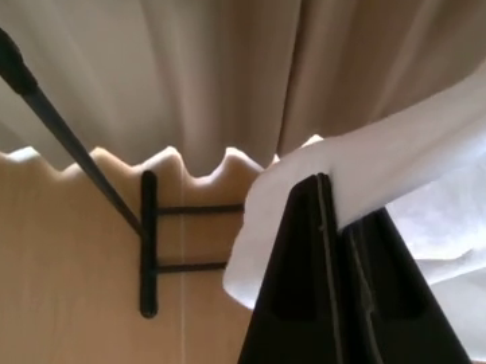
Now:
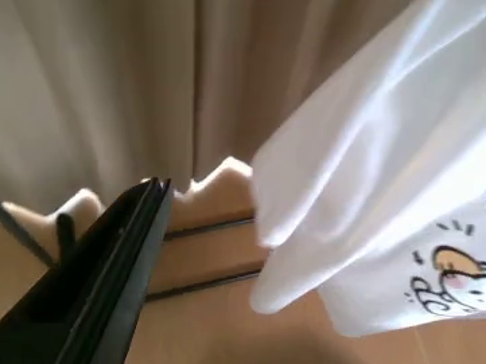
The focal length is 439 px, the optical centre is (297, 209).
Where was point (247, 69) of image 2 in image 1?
[350, 44]
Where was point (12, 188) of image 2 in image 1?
[105, 136]
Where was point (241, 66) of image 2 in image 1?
[344, 40]
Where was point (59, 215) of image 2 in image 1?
[145, 170]
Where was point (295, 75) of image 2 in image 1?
[401, 57]
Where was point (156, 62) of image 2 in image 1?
[257, 27]
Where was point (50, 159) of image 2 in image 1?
[143, 114]
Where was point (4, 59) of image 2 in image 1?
[111, 10]
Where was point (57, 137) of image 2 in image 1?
[151, 94]
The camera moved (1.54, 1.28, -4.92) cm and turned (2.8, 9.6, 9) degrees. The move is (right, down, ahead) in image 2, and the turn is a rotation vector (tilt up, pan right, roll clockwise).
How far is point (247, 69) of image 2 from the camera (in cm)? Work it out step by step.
Same point in image 1: (350, 44)
Lens distortion: small
With the camera's turn undone = (350, 44) rotated by (-2.8, -9.6, -9) degrees = (252, 68)
Disparity in x = 252 − 247 = 5 px, too small to triangulate
Estimated depth ≈ 91.9 cm
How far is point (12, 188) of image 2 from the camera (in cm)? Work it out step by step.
Same point in image 1: (105, 136)
Lens distortion: small
With the camera's turn undone = (105, 136) rotated by (-2.8, -9.6, -9) degrees = (3, 192)
Disparity in x = 3 − 12 = -9 px, too small to triangulate
Estimated depth ≈ 106.7 cm
